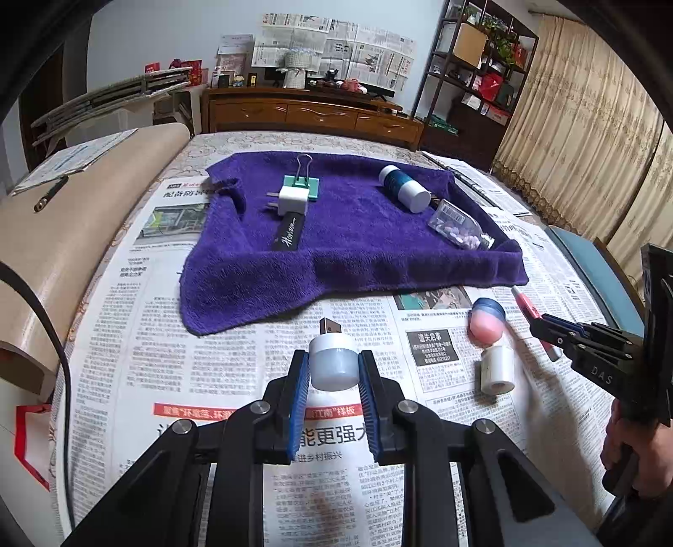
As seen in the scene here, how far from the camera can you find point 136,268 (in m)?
0.185

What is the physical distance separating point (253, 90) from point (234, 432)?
2.129 metres

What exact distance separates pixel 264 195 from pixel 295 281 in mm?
159

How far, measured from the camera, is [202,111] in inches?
56.27

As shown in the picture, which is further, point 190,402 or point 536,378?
point 536,378

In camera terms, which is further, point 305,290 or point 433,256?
point 433,256

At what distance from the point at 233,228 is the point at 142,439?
0.555 ft

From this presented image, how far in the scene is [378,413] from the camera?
0.242ft

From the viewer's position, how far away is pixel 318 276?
0.605ft

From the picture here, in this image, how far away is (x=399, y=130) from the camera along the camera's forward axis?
6.088ft

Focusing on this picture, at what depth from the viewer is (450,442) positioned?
0.061 metres

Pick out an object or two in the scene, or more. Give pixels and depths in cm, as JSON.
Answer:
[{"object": "wooden sideboard", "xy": [311, 113], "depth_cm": 165.4}]

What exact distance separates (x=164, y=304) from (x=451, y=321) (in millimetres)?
239

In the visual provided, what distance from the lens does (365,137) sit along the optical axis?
189.2 cm

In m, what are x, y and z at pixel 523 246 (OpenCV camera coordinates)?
(0.324, -0.080, 0.348)

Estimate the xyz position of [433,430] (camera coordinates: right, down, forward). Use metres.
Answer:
(0.029, 0.039, 0.062)

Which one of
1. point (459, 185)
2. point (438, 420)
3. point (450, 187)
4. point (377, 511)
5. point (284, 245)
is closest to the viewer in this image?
point (438, 420)

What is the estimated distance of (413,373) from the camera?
0.173m
